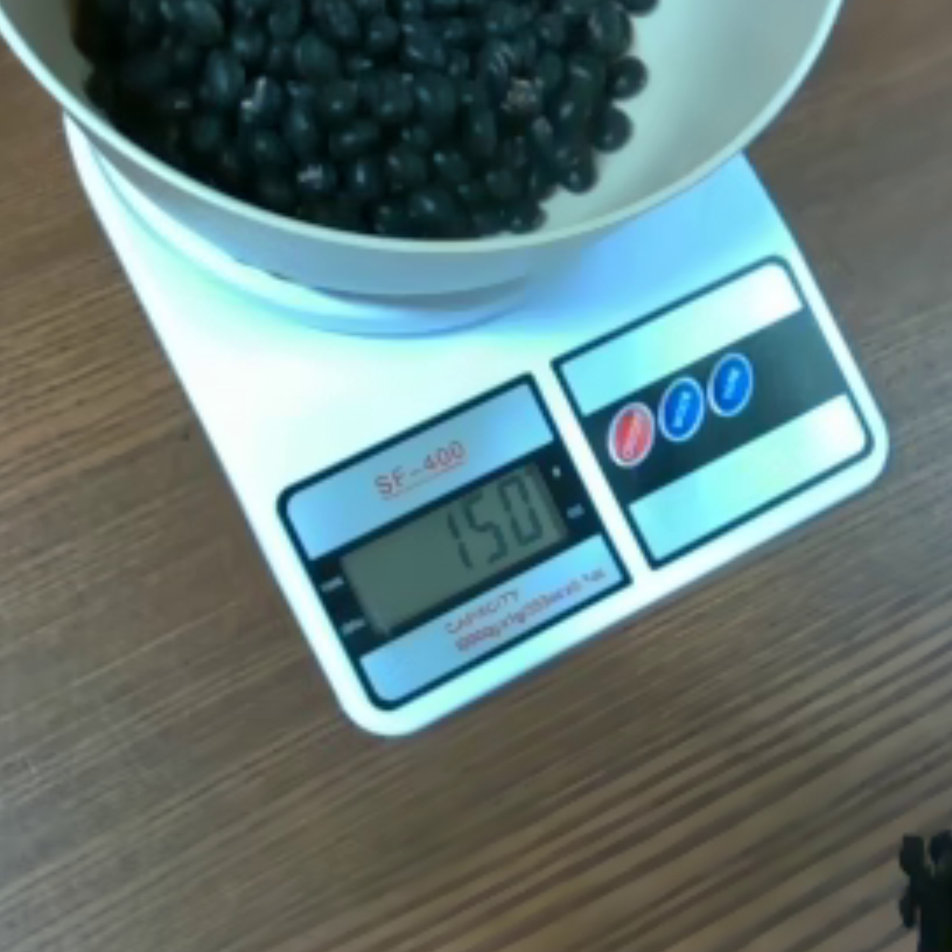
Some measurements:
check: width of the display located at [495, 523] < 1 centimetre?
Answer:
no
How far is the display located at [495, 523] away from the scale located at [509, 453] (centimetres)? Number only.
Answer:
1.7
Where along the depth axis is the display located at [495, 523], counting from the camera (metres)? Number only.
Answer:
0.266
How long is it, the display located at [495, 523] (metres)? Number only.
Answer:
0.051
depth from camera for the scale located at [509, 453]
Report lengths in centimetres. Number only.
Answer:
26.8
